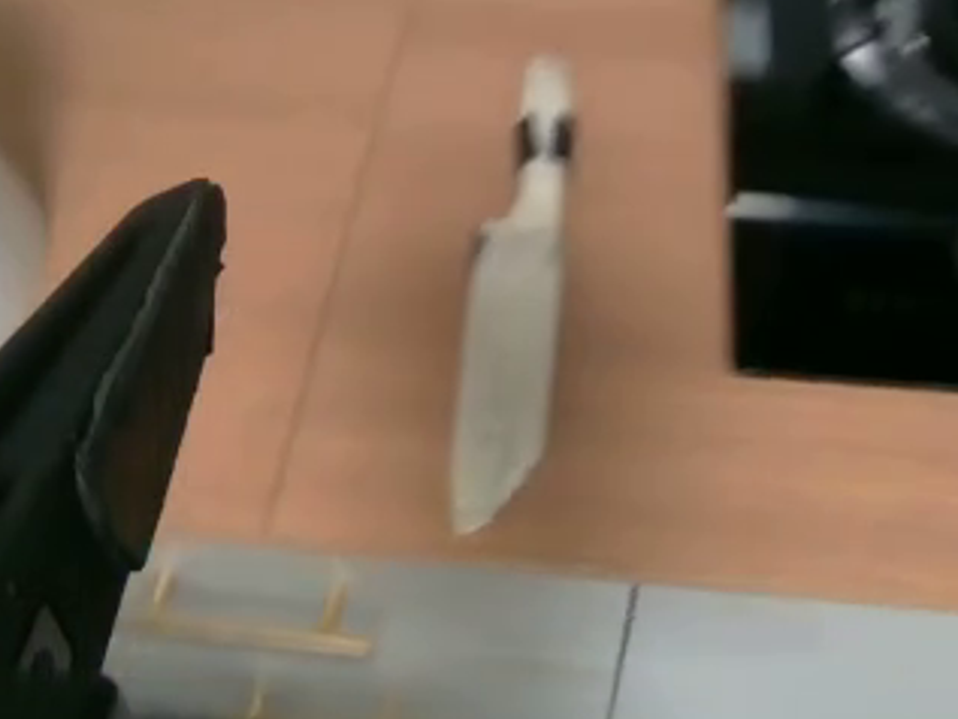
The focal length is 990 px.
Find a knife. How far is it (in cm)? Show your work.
Pixel: (512, 318)
Edges: (470, 292), (560, 301)
Size in pixels = sqrt((560 - 470)^2 + (301 - 292)^2) = 90 px
Physical size ≈ 4.3 cm
Depth = focal length * physical size / size in pixels = 990 * 4.3 / 90 = 47.3 cm
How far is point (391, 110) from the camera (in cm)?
54.8
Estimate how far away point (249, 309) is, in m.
0.473
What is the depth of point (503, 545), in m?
0.408
